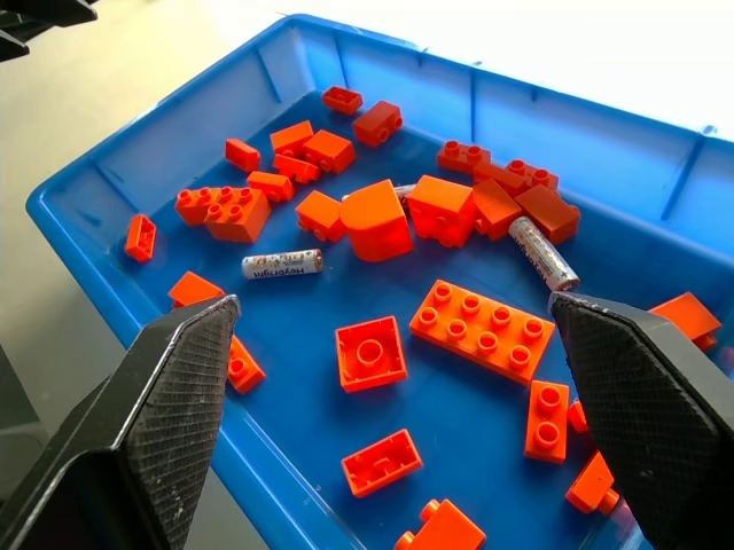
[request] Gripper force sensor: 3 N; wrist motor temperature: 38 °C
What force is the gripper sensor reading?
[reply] 3 N
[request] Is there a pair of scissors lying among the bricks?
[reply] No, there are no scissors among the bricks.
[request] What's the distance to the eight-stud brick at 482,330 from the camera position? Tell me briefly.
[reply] The camera is 20.1 cm from the eight-stud brick at 482,330.
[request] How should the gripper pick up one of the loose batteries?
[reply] Grip gently across its middle.
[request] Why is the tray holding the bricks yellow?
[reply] The tray holding the bricks is blue, not yellow.
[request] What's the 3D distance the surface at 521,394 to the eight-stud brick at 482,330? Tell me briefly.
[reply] It's about 3.1 cm.
